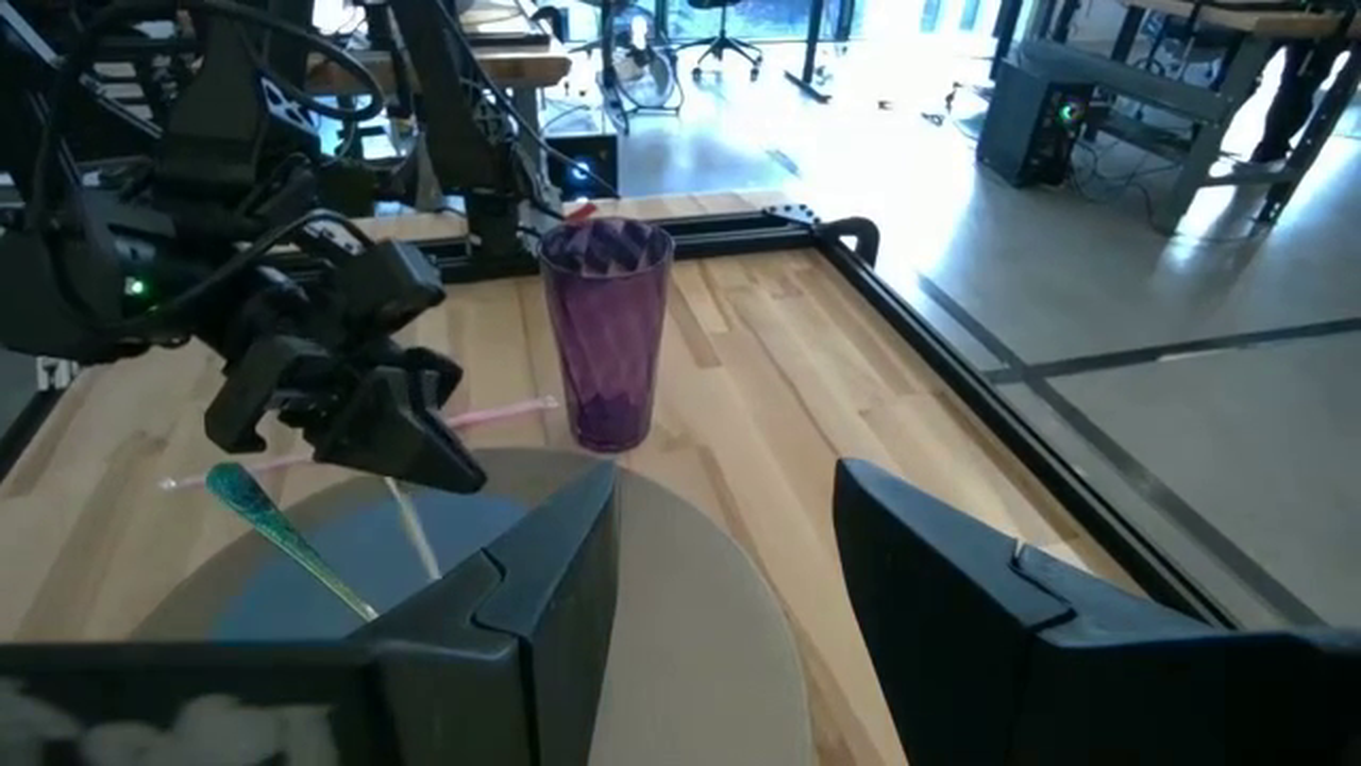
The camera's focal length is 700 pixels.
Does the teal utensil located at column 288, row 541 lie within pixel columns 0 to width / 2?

yes

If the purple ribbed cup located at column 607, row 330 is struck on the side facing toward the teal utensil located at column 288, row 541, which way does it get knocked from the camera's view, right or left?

right

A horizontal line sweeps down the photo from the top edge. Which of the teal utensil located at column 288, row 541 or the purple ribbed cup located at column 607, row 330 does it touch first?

the purple ribbed cup

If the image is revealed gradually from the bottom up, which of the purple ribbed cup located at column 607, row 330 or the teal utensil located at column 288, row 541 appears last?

the purple ribbed cup

